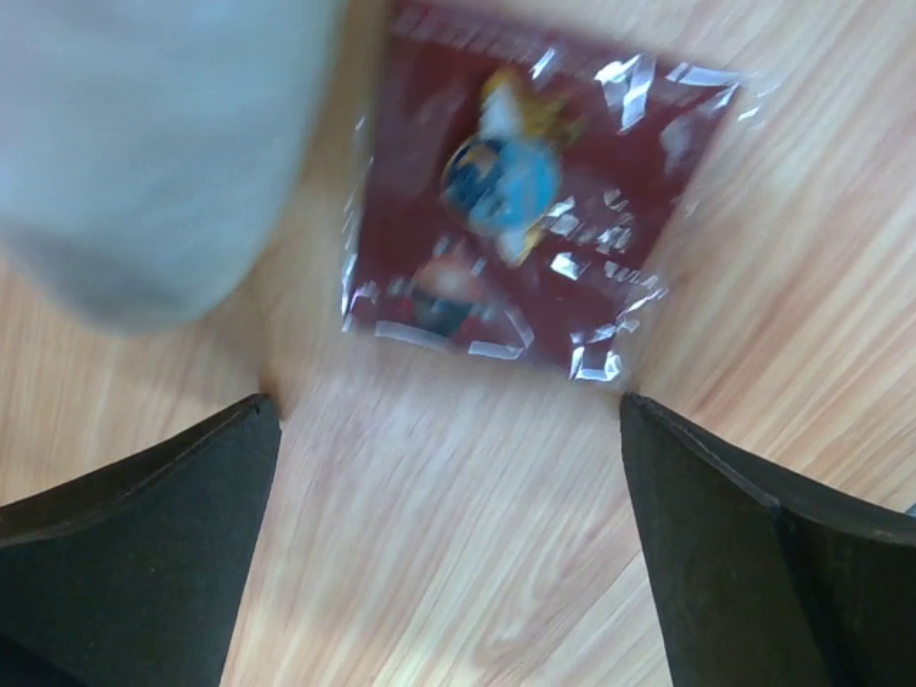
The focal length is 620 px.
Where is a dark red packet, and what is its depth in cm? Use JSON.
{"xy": [437, 294], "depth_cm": 13.4}
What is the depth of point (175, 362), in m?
0.14
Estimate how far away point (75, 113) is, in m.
0.11
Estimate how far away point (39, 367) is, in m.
0.14
